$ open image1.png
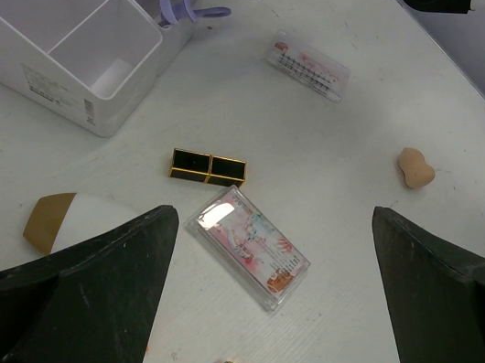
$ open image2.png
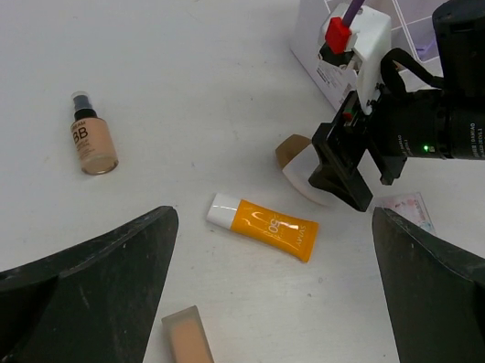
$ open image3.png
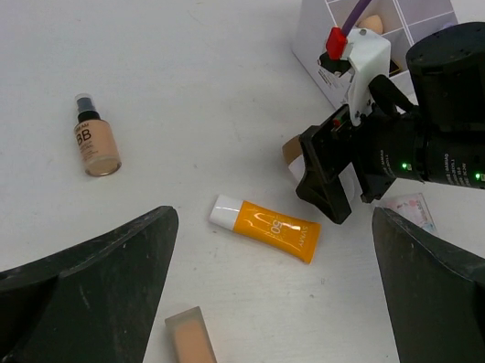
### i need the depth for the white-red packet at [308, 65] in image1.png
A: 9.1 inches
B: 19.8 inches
B

